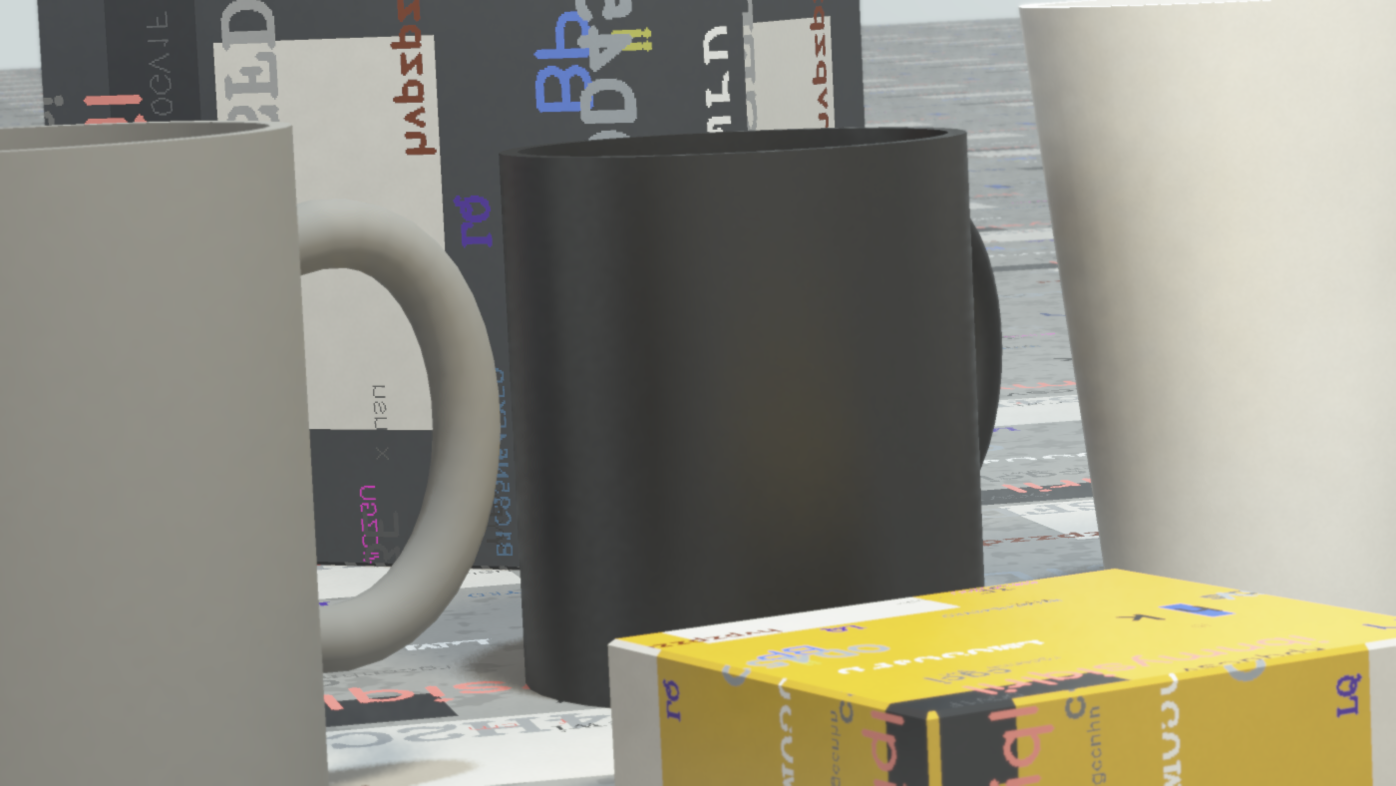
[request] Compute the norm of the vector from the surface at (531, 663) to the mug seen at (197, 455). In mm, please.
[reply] 151 mm
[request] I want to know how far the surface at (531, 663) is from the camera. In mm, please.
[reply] 700 mm
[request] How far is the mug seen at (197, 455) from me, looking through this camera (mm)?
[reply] 559 mm
